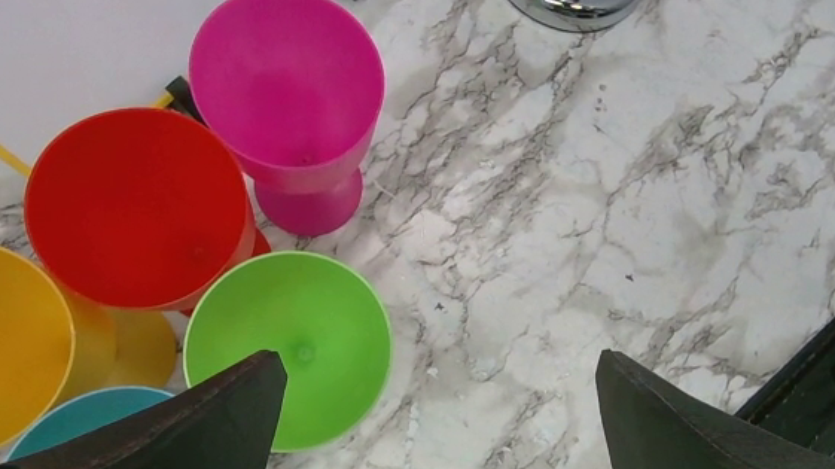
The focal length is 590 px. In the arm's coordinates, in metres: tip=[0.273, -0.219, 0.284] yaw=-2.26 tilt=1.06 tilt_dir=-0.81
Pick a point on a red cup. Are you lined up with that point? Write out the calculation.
Red cup: pixel (139, 215)
Where the gripper would land if lowered vertically: (371, 380)
Offset right in the picture ≈ -0.126 m
Offset up in the picture ≈ 0.080 m
Picture right, in the arm's axes = (cos(yaw), sin(yaw)) = (cos(-2.26), sin(-2.26)) = (-0.636, -0.772)
Picture up, in the arm's axes = (-sin(yaw), cos(yaw)) = (0.772, -0.636)
Move = offset right * picture right + offset up * picture up = -0.126 * (-0.636, -0.772) + 0.080 * (0.772, -0.636) = (0.142, 0.046) m
Goal = tip + move = (0.273, -0.219) + (0.142, 0.046) = (0.415, -0.173) m
Length of the move = sqrt(0.142^2 + 0.046^2) = 0.149 m
Lined up (within 0.02 m)? 0.149 >= 0.02, so no
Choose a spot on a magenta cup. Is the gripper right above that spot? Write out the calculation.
Magenta cup: pixel (288, 78)
Where the gripper would land if lowered vertically: (371, 380)
Offset right in the picture ≈ -0.056 m
Offset up in the picture ≈ 0.160 m
Picture right, in the arm's axes = (cos(yaw), sin(yaw)) = (cos(-2.26), sin(-2.26)) = (-0.636, -0.772)
Picture up, in the arm's axes = (-sin(yaw), cos(yaw)) = (0.772, -0.636)
Move = offset right * picture right + offset up * picture up = -0.056 * (-0.636, -0.772) + 0.160 * (0.772, -0.636) = (0.159, -0.059) m
Goal = tip + move = (0.273, -0.219) + (0.159, -0.059) = (0.432, -0.278) m
Length of the move = sqrt(0.159^2 + (-0.059)^2) = 0.170 m
Lined up (within 0.02 m)? 0.170 >= 0.02, so no
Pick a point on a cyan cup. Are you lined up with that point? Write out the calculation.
Cyan cup: pixel (93, 410)
Where the gripper would land if lowered vertically: (371, 380)
Offset right in the picture ≈ -0.121 m
Offset up in the picture ≈ -0.015 m
Picture right, in the arm's axes = (cos(yaw), sin(yaw)) = (cos(-2.26), sin(-2.26)) = (-0.636, -0.772)
Picture up, in the arm's axes = (-sin(yaw), cos(yaw)) = (0.772, -0.636)
Move = offset right * picture right + offset up * picture up = -0.121 * (-0.636, -0.772) + (-0.015) * (0.772, -0.636) = (0.065, 0.103) m
Goal = tip + move = (0.273, -0.219) + (0.065, 0.103) = (0.338, -0.116) m
Length of the move = sqrt(0.065^2 + 0.103^2) = 0.122 m
Lined up (within 0.02 m)? 0.122 >= 0.02, so no
